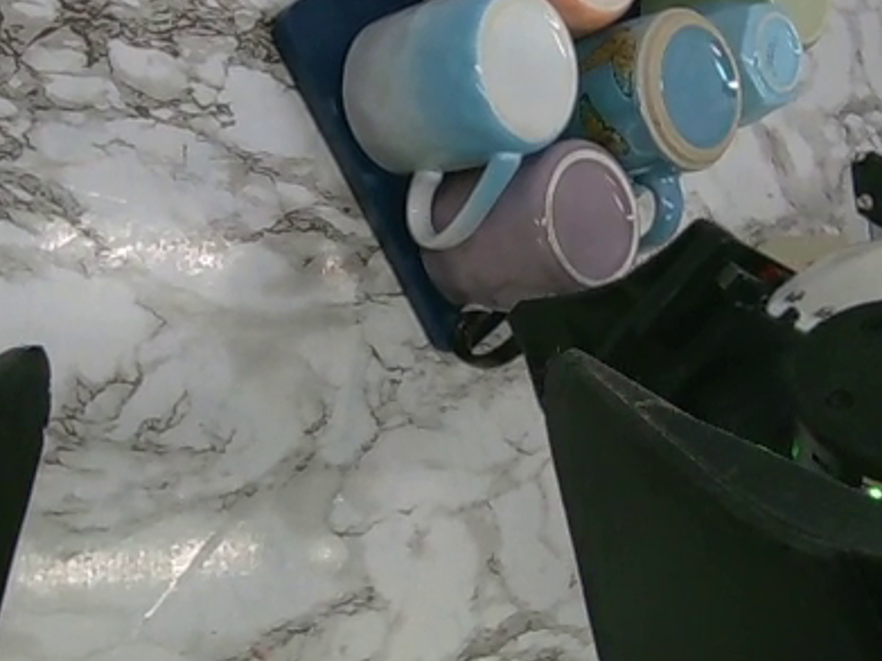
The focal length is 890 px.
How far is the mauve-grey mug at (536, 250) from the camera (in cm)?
46.0
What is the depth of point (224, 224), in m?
0.43
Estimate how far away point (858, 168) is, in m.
0.33
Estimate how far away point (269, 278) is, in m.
0.45
